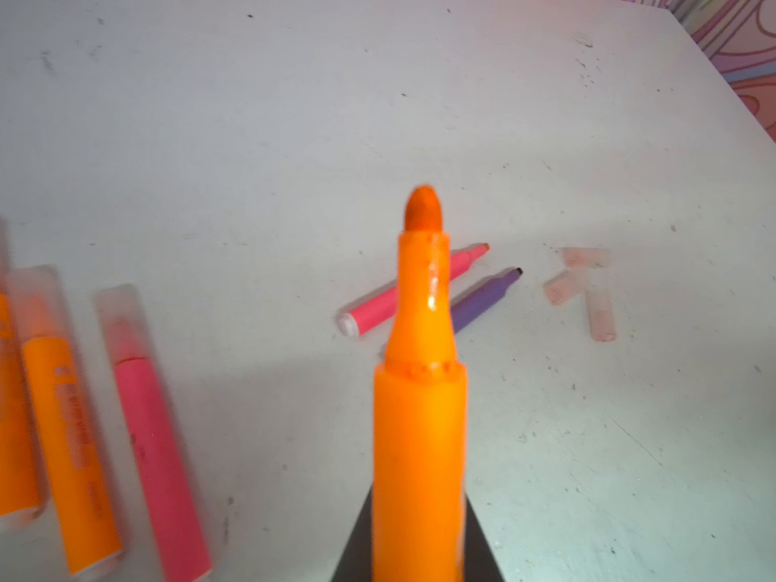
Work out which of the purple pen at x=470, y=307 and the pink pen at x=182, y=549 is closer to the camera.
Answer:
The pink pen
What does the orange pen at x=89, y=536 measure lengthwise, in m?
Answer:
Approx. 0.139 m
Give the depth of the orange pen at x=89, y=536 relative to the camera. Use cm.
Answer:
Approx. 13.3 cm
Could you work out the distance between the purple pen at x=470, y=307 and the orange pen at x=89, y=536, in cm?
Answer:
Approx. 20.3 cm
